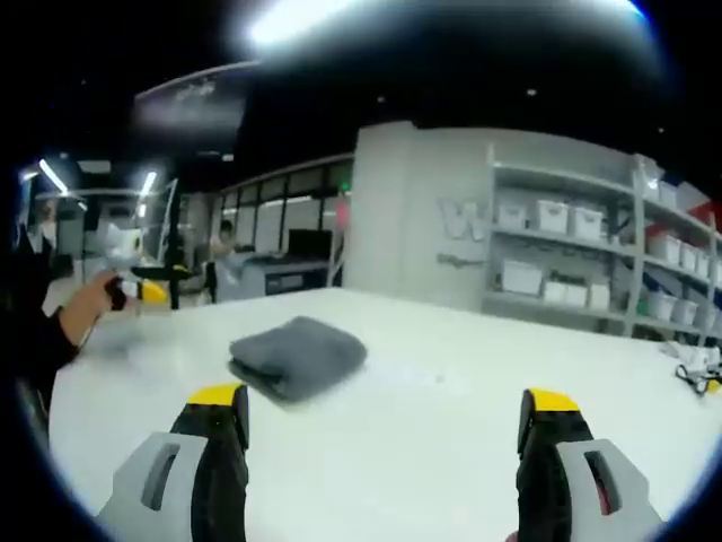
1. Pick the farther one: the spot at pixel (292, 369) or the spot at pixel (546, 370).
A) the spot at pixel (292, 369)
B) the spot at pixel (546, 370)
B) the spot at pixel (546, 370)
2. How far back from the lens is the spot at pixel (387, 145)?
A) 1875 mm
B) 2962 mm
B) 2962 mm
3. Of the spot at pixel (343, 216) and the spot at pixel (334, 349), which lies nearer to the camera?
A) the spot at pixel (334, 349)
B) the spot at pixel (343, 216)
A) the spot at pixel (334, 349)
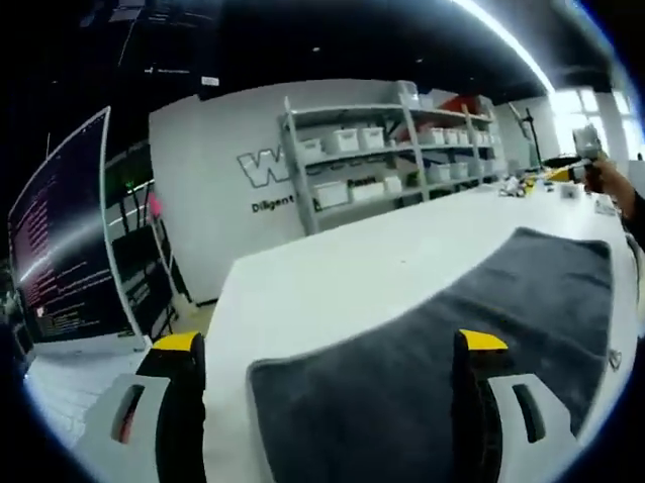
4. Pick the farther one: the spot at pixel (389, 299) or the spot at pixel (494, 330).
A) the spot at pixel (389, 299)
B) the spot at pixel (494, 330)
A) the spot at pixel (389, 299)
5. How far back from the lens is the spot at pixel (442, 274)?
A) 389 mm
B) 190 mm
A) 389 mm
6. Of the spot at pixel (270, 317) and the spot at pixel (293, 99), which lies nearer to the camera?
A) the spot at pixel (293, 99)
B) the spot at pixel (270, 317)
B) the spot at pixel (270, 317)
